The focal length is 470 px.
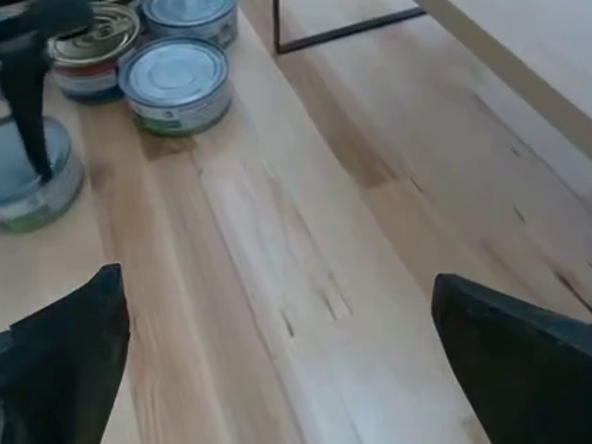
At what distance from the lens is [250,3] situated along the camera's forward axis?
0.468 metres

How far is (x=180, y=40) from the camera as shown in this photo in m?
0.373

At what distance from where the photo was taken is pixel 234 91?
1.274 ft

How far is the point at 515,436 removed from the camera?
0.280 feet

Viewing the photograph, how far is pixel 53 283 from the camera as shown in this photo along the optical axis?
0.280 metres

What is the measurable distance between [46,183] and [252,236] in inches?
5.55

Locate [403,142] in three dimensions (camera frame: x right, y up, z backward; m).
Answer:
(0.078, 0.059, -0.356)

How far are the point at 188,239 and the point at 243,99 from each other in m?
0.141

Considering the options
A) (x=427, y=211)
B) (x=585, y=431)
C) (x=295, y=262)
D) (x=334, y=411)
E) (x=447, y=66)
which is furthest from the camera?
(x=447, y=66)

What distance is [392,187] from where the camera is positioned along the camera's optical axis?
33.0cm

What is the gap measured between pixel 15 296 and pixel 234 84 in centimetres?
23.8

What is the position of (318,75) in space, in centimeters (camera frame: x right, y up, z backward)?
(1.8, 12.6, -40.1)

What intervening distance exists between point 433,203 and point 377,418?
0.147 meters

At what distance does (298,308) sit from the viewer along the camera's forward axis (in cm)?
27.6

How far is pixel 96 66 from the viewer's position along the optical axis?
353 millimetres

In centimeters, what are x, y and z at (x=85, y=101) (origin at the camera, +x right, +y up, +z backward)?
(-17.8, 10.2, -37.3)

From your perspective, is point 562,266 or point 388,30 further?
point 388,30

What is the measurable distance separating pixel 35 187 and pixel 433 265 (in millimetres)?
259

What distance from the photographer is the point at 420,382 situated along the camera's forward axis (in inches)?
9.98

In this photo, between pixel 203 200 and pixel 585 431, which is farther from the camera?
pixel 203 200

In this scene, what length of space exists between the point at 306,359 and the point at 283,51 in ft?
0.927

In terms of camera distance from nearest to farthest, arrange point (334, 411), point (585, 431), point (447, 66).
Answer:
point (585, 431)
point (334, 411)
point (447, 66)

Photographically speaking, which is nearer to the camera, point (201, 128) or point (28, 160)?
point (28, 160)
